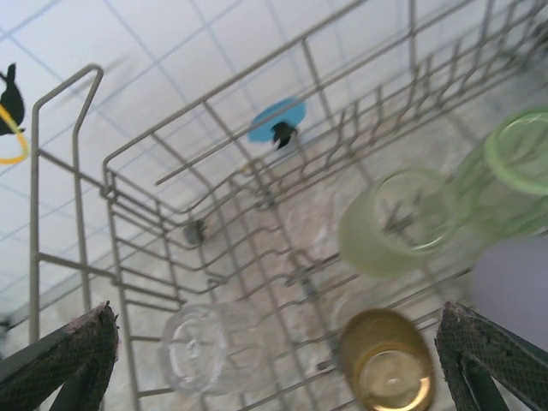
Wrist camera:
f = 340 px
(1) If the amber cup @ (x=385, y=360) were knocked directly away from the lilac cup @ (x=514, y=274), would it slide toward the left or right edge of the picture?
Solution: left
(2) If only the right half of the picture were blacked out, would the amber cup @ (x=385, y=360) be mostly blacked out too?
Solution: yes
(3) Which vertical rule-of-thirds line is the lilac cup @ (x=514, y=274) farther from: right or left?
Solution: left
